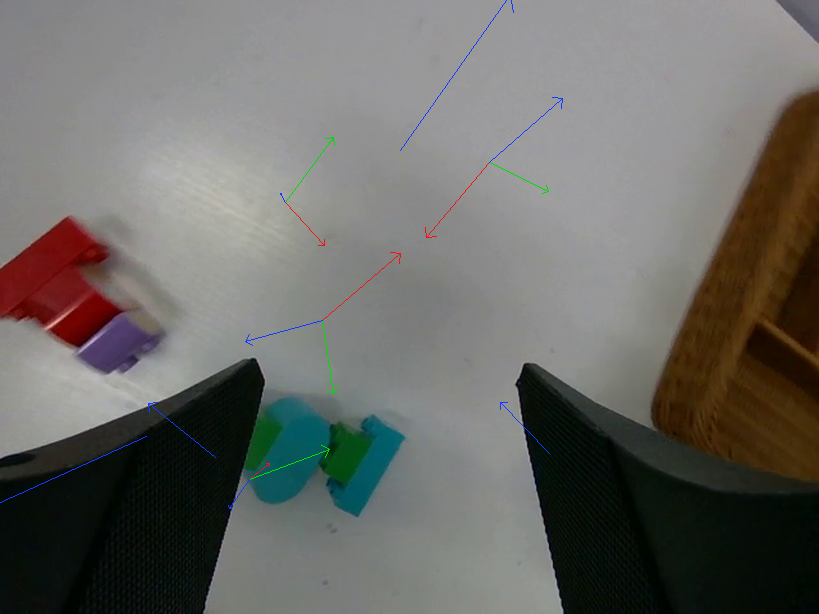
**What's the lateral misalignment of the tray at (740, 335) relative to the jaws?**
The horizontal offset in the image from the tool tip to the tray at (740, 335) is 272 millimetres to the right.

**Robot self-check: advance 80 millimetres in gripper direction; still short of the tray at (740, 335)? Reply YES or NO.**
YES

